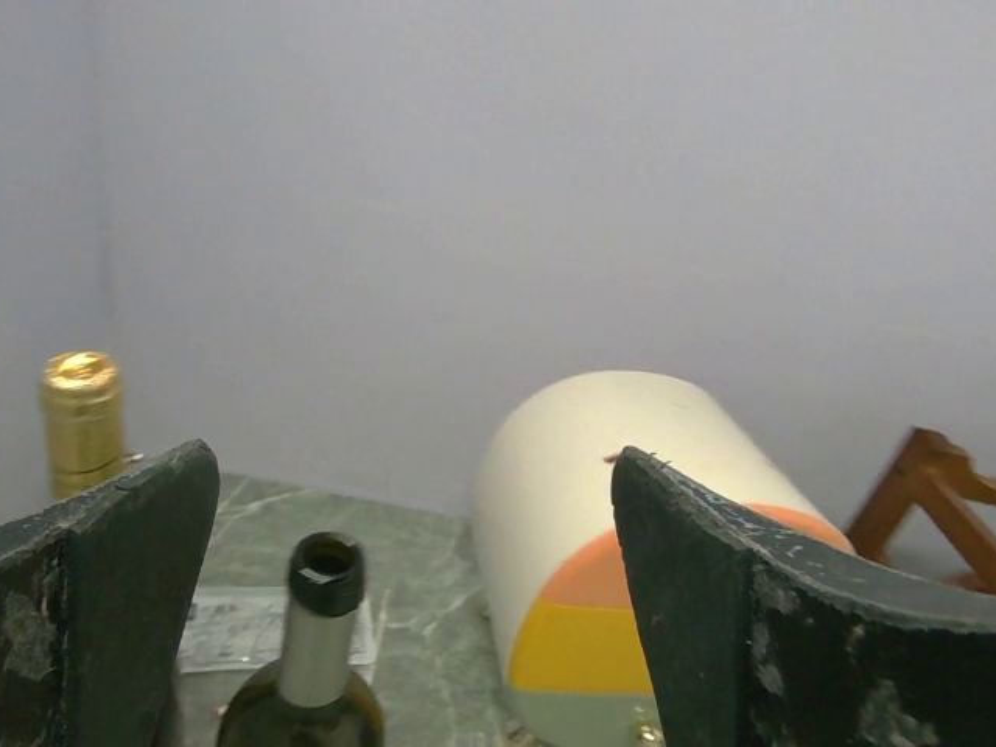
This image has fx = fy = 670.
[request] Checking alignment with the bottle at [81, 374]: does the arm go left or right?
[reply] Left.
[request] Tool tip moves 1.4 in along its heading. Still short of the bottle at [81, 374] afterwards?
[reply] Yes.
